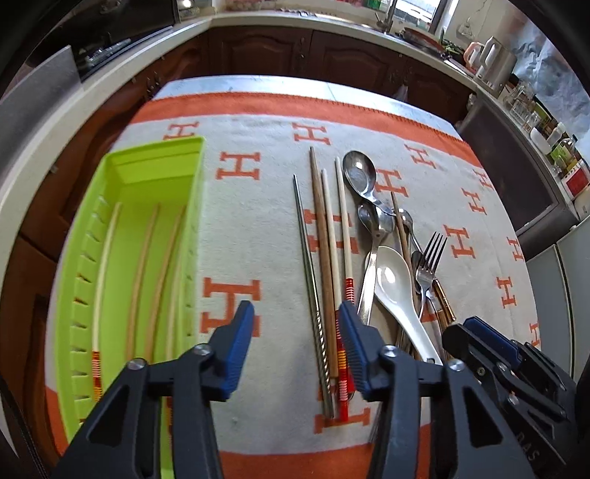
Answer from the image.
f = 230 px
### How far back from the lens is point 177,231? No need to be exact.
about 0.19 m

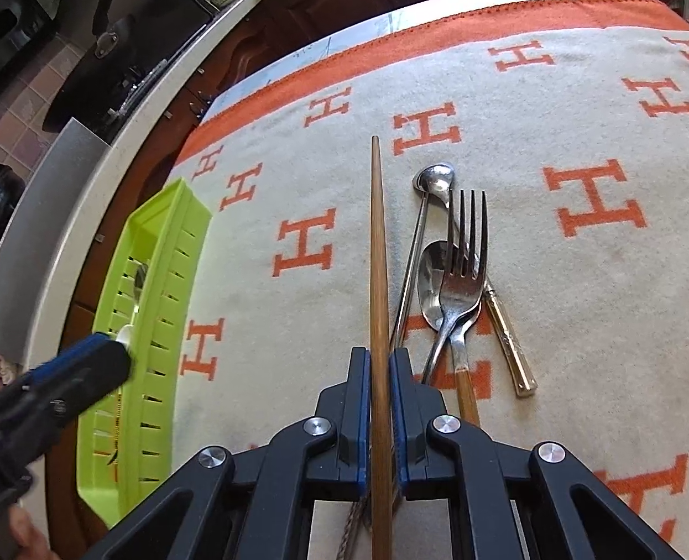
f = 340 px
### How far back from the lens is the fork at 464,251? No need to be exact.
about 0.16 m

